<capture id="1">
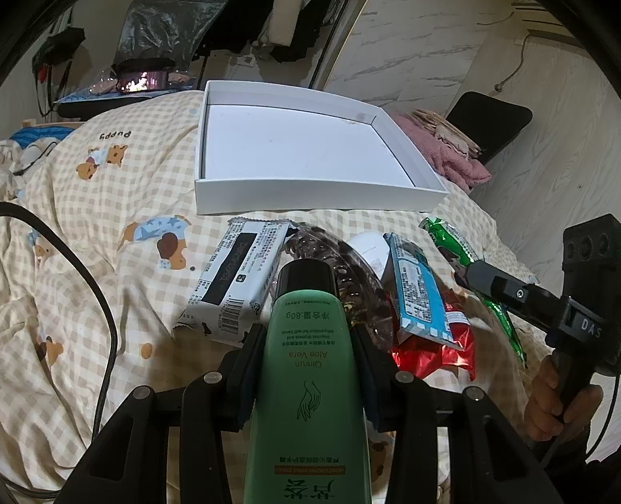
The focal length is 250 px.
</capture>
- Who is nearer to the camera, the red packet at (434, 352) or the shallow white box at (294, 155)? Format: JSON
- {"result": "red packet"}
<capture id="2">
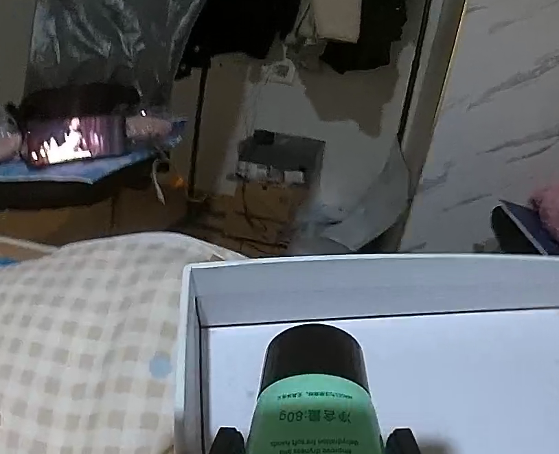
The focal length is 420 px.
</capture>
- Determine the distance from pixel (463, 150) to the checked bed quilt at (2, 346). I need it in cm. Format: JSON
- {"result_cm": 110.9}
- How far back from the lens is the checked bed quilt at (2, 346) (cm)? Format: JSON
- {"result_cm": 17.3}
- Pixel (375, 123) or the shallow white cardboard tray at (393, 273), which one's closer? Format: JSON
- {"result": "shallow white cardboard tray at (393, 273)"}
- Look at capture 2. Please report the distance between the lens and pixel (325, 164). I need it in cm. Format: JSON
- {"result_cm": 164.8}
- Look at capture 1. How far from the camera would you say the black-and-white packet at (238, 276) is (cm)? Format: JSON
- {"result_cm": 14.4}
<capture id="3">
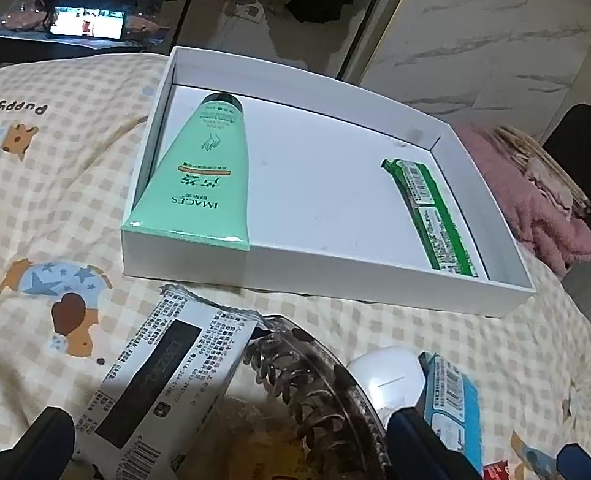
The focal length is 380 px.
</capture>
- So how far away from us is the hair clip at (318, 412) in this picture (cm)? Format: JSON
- {"result_cm": 12.9}
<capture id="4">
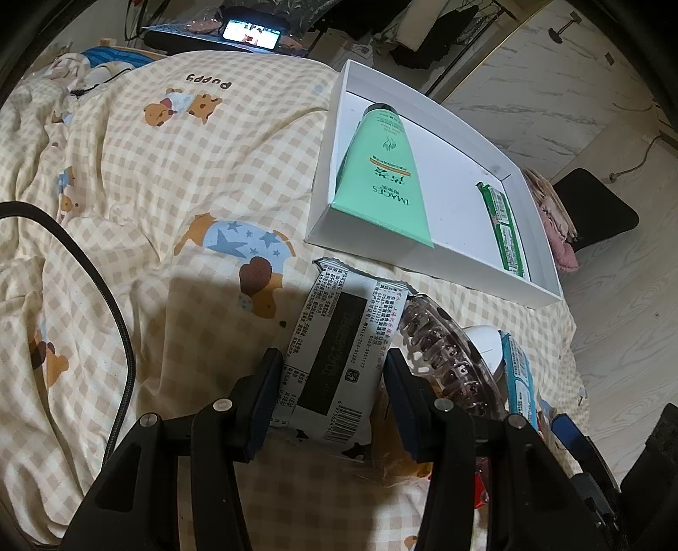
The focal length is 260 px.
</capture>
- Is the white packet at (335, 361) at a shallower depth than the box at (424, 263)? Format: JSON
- {"result": true}
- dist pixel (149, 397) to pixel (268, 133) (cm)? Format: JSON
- {"result_cm": 18.7}
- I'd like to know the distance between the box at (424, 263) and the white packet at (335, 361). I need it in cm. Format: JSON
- {"result_cm": 8.5}
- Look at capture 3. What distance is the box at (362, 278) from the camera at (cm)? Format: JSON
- {"result_cm": 19.3}
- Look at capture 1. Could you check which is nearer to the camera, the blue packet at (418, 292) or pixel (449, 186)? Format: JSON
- {"result": "blue packet at (418, 292)"}
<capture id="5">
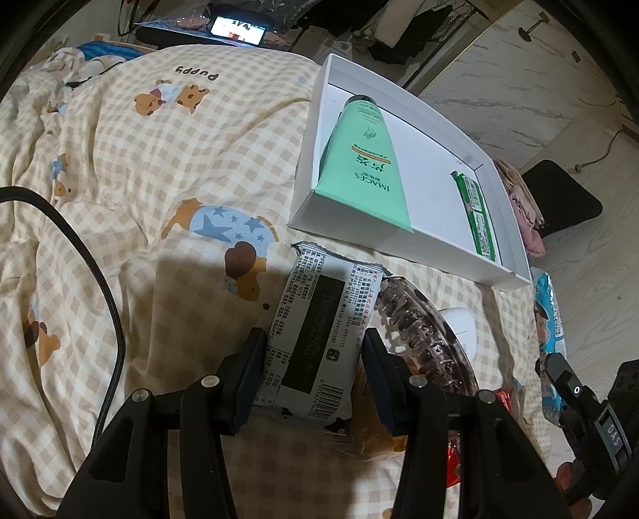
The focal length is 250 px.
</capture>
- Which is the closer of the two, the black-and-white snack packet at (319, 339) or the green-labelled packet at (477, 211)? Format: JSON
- {"result": "black-and-white snack packet"}
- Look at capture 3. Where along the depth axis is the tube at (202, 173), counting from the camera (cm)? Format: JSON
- {"result_cm": 17.8}
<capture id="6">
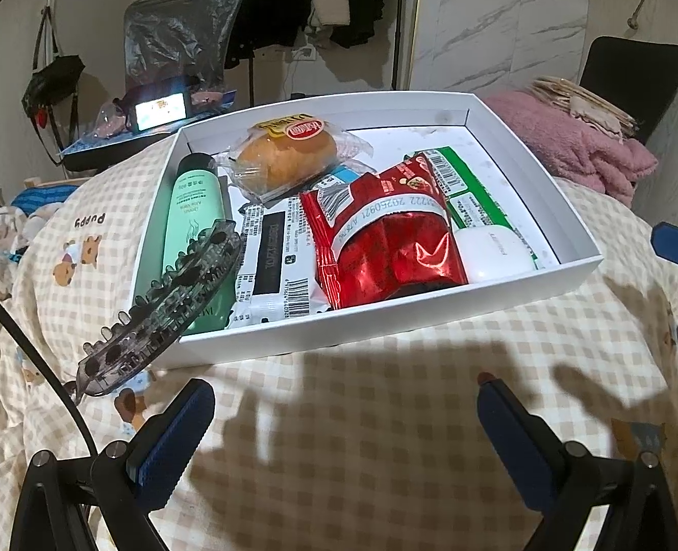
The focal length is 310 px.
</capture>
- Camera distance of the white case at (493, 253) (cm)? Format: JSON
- {"result_cm": 14.9}
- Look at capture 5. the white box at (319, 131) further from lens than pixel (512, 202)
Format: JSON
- {"result": false}
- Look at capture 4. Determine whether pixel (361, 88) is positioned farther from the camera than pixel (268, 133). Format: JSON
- {"result": true}
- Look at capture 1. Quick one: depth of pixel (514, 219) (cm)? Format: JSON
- {"result_cm": 63.9}
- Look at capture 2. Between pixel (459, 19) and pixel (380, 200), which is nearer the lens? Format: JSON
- {"result": "pixel (459, 19)"}
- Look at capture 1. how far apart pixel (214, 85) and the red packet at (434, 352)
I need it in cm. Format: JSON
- {"result_cm": 35.5}
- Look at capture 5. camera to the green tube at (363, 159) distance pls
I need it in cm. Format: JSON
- {"result_cm": 12.7}
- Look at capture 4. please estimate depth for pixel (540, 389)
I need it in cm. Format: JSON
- {"result_cm": 17.2}
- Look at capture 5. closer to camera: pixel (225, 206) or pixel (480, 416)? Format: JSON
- {"result": "pixel (480, 416)"}
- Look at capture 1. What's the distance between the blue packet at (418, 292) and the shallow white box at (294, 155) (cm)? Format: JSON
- {"result_cm": 19.0}
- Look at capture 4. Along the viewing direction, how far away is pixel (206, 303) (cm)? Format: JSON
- {"result_cm": 11.1}
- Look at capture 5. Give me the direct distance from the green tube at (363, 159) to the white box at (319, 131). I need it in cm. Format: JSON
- {"result_cm": 3.0}
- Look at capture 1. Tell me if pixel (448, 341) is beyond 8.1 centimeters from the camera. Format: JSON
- {"result": true}
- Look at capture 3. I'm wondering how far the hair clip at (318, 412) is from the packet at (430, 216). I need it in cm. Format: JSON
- {"result_cm": 18.7}
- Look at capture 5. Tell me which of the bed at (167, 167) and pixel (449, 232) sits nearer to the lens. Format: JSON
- {"result": "bed at (167, 167)"}
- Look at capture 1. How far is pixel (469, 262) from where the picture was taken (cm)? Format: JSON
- {"result_cm": 13.5}
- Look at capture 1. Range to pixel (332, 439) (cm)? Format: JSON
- {"result_cm": 6.2}
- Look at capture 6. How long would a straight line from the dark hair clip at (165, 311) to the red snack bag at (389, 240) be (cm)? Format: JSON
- {"result_cm": 10.3}
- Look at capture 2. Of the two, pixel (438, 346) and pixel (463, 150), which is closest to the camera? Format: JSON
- {"result": "pixel (438, 346)"}
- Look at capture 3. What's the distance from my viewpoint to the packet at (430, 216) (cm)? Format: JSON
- {"result_cm": 27.0}
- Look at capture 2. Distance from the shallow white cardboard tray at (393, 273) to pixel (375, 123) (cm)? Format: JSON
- {"result_cm": 146.7}
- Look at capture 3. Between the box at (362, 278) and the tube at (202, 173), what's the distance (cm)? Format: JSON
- {"result_cm": 9.6}
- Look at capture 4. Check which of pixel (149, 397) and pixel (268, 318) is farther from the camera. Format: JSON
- {"result": "pixel (268, 318)"}
